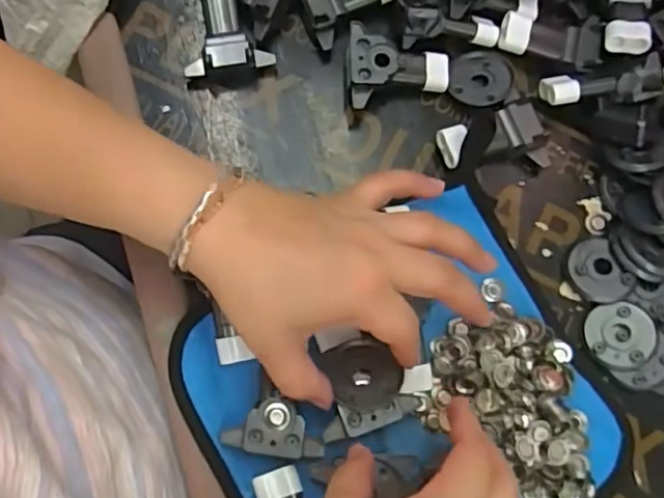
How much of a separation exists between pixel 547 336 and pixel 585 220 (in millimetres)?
84

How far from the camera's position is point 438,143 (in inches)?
15.61

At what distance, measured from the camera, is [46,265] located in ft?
1.331

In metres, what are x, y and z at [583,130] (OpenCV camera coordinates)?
(0.162, -0.077, 0.418)

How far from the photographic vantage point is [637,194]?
39.7 centimetres

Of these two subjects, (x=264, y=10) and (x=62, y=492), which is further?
(x=264, y=10)

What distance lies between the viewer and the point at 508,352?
14.88 inches

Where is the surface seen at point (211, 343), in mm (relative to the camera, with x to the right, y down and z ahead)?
(-71, 56, 364)

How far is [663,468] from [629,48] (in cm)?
25.4

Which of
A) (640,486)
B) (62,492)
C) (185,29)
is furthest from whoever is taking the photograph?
(185,29)

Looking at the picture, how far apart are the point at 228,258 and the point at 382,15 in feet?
0.750

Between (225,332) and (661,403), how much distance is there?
0.260 meters

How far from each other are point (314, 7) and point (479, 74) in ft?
0.385

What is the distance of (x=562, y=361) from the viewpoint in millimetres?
378

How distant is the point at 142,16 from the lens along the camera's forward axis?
0.417 meters

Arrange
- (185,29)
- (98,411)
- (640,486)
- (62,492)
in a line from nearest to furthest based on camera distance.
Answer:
(62,492) < (98,411) < (640,486) < (185,29)

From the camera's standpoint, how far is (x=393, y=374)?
1.099ft

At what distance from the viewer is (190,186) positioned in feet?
0.933

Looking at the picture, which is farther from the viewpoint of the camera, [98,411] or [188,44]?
[188,44]

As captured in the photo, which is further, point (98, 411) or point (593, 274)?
point (593, 274)

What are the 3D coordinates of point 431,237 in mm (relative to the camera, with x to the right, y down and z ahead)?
(48, -6, 313)

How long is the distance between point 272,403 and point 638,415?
8.57 inches

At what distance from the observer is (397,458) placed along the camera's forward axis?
35.0 cm
